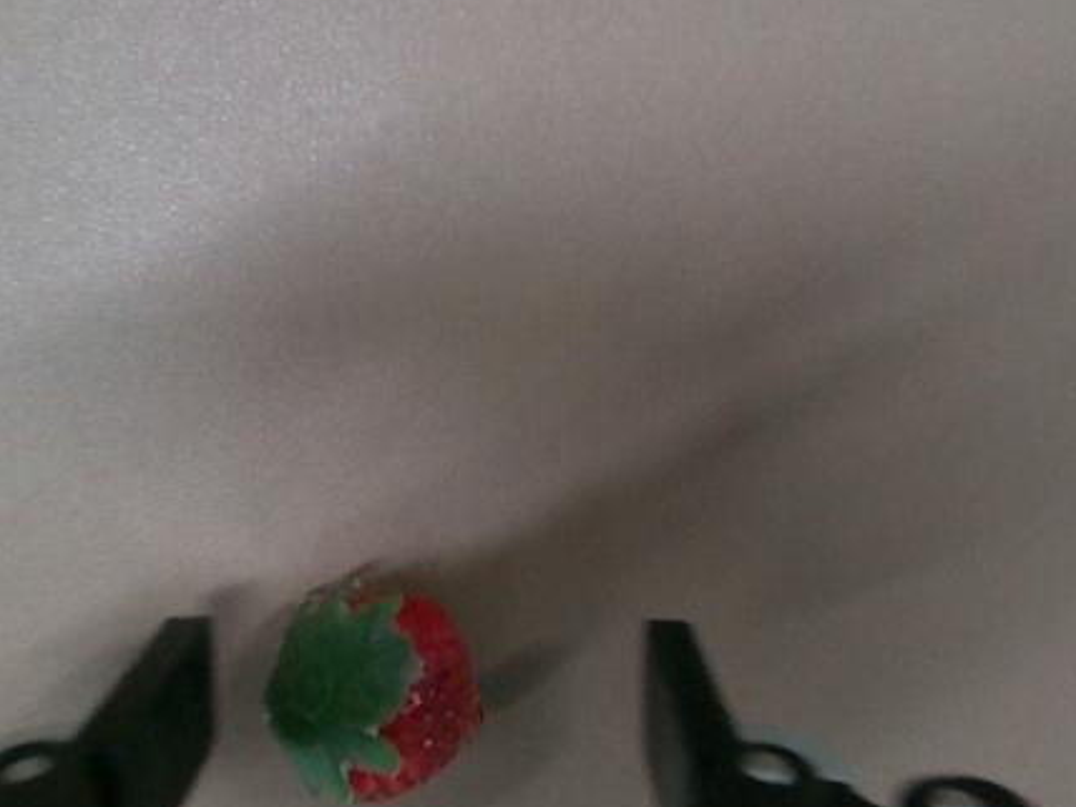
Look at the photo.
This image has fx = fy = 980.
The strawberry seen at (370, 702) has a width of 0.03 m.
Relative to the camera, the strawberry seen at (370, 702) sits at a depth of 0.14 m.
